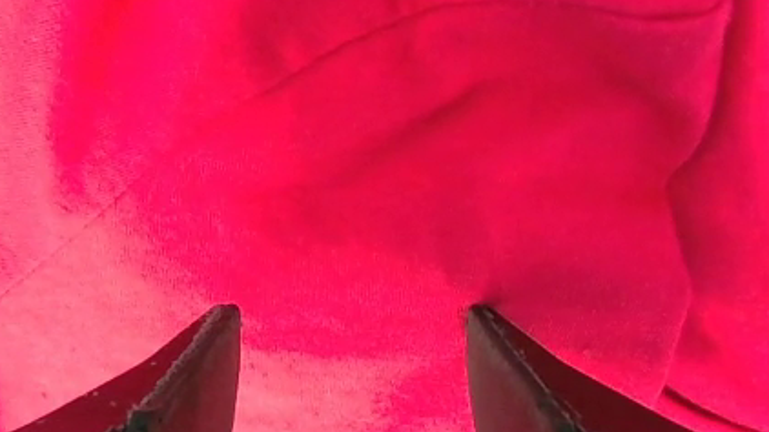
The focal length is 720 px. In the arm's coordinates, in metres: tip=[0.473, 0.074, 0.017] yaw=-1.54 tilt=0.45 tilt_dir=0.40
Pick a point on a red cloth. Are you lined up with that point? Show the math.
Red cloth: at (358, 61)
Spot straight below the gripper: (352, 316)
Error right in the picture ≈ 0.001 m
Error up in the picture ≈ 0.054 m
Picture right, in the arm's axes = (cos(yaw), sin(yaw)) = (cos(-1.54), sin(-1.54)) = (0.031, -1.000)
Picture up, in the arm's axes = (-sin(yaw), cos(yaw)) = (1.000, 0.031)
Move = error right · picture right + error up · picture up = 0.001 · (0.031, -1.000) + 0.054 · (1.000, 0.031) = (0.054, 0.001) m
Goal = tip + move = (0.473, 0.074) + (0.054, 0.001) = (0.527, 0.075) m
Distance to move = √(0.054² + 0.001²) = 0.054 m
Lined up (within 0.02 m)? 0.054 ≥ 0.02, so no
